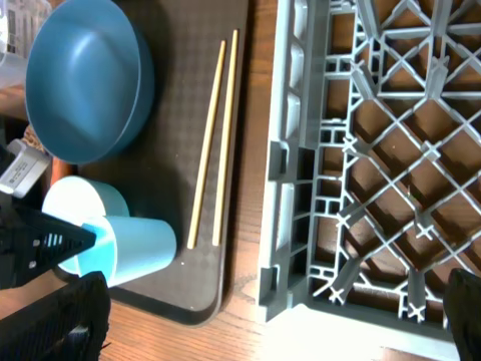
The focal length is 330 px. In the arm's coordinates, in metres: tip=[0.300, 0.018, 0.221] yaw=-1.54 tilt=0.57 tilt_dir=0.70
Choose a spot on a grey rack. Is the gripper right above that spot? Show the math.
Grey rack: at (304, 280)
Where the gripper would land: (368, 218)
Gap right in the picture ≈ -0.060 m
Gap up in the picture ≈ -0.062 m
Picture right, in the arm's axes = (cos(yaw), sin(yaw)) = (cos(-1.54), sin(-1.54)) = (0.031, -1.000)
Picture up, in the arm's axes = (-sin(yaw), cos(yaw)) = (1.000, 0.031)
Move = gap right × picture right + gap up × picture up = -0.060 × (0.031, -1.000) + (-0.062) × (1.000, 0.031) = (-0.064, 0.058) m
Goal = tip + move = (0.300, 0.018) + (-0.064, 0.058) = (0.236, 0.076) m
Length of the move = √((-0.064)² + 0.058²) = 0.086 m
Lined up (within 0.02 m)? 0.086 ≥ 0.02, so no
